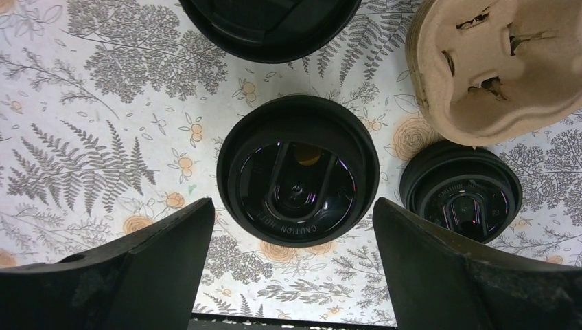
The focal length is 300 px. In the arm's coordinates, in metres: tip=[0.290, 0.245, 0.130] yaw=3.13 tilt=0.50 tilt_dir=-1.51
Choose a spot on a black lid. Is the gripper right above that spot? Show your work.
Black lid: at (270, 31)
Spot straight below the gripper: (292, 199)
Gap right in the picture ≈ -0.008 m
Gap up in the picture ≈ 0.080 m
Picture right, in the arm's axes = (cos(yaw), sin(yaw)) = (cos(3.13), sin(3.13)) = (-1.000, 0.012)
Picture up, in the arm's axes = (-sin(yaw), cos(yaw)) = (-0.012, -1.000)
Move = gap right * picture right + gap up * picture up = -0.008 * (-1.000, 0.012) + 0.080 * (-0.012, -1.000) = (0.007, -0.080) m
New position = tip + move = (0.290, 0.245) + (0.007, -0.080) = (0.297, 0.165) m
Length of the move = sqrt(0.007^2 + (-0.080)^2) = 0.080 m
Lined up (within 0.02 m)? 0.080 >= 0.02, so no
